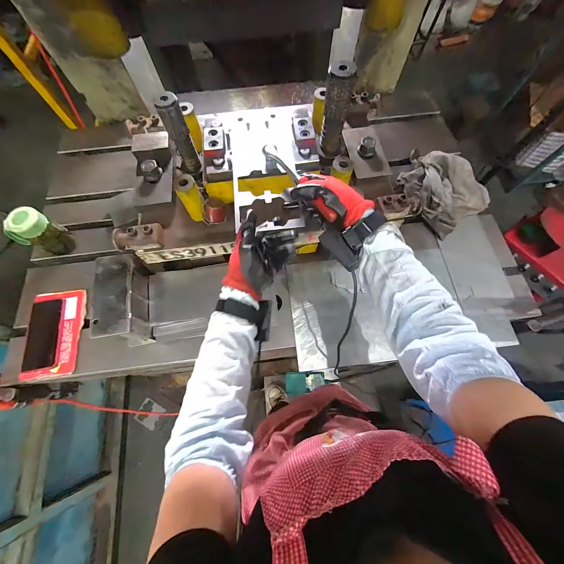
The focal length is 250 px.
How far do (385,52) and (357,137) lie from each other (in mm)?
432

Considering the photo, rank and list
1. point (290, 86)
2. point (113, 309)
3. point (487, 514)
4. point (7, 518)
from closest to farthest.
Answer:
point (487, 514), point (113, 309), point (7, 518), point (290, 86)

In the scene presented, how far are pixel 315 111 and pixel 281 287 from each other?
0.412m

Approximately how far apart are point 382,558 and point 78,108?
56.42 inches

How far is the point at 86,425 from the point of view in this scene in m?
1.176

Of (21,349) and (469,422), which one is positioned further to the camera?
(21,349)

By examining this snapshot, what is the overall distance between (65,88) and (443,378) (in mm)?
1394

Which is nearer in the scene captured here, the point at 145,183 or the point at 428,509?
the point at 428,509

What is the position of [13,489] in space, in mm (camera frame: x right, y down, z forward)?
(-908, 703, 853)

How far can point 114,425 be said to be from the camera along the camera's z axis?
1.328 metres

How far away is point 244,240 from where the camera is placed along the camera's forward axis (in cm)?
39.6

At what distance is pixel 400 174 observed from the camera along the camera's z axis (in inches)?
29.61

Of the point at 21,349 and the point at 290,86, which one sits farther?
the point at 290,86

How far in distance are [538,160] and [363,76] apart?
169.5 cm

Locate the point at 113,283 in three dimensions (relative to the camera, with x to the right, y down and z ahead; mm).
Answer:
(-337, 3, 503)

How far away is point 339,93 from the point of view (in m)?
0.441

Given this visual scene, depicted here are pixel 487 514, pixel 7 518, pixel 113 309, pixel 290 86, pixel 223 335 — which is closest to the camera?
pixel 487 514

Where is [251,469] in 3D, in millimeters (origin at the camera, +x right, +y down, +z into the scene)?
(-55, 337, 454)

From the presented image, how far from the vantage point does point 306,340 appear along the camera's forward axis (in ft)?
1.918

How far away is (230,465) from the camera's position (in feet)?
0.934

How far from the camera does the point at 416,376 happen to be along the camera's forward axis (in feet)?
0.993

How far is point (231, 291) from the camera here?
37.6 centimetres

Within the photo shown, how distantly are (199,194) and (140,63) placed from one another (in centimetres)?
78.7
